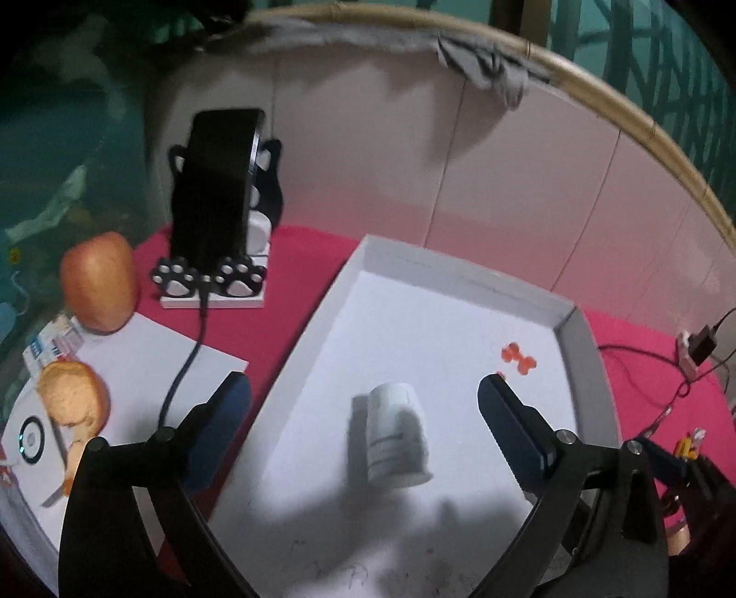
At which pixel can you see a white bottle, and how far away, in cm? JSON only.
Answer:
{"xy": [398, 435], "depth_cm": 13.5}

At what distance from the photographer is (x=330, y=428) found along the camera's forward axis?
6.69 inches

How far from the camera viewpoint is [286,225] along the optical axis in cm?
34.2

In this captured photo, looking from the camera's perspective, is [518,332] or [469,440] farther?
[518,332]

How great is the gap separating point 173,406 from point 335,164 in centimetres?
27.9

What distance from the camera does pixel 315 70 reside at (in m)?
0.217

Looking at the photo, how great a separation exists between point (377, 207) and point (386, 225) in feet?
0.081

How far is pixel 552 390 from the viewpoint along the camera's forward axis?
213mm

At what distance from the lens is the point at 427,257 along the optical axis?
0.274 m

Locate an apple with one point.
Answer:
(99, 281)

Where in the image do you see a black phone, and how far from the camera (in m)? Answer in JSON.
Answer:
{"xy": [216, 184], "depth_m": 0.210}

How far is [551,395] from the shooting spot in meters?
0.208

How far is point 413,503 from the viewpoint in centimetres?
13.8

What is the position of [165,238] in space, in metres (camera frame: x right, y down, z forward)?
(-0.253, -0.080, 0.292)

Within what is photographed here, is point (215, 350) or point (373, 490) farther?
point (215, 350)

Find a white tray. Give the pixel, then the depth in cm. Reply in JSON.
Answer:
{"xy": [584, 350], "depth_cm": 22.2}

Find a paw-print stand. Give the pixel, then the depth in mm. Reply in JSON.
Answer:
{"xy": [212, 281], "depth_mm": 213}

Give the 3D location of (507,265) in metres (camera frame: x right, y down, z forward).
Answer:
(0.181, -0.046, 0.326)

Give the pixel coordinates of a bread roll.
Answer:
(74, 400)

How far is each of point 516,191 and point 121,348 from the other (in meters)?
0.420

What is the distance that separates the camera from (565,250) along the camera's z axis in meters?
0.294

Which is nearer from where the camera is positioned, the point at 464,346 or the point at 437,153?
the point at 464,346

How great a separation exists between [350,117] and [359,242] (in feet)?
0.490
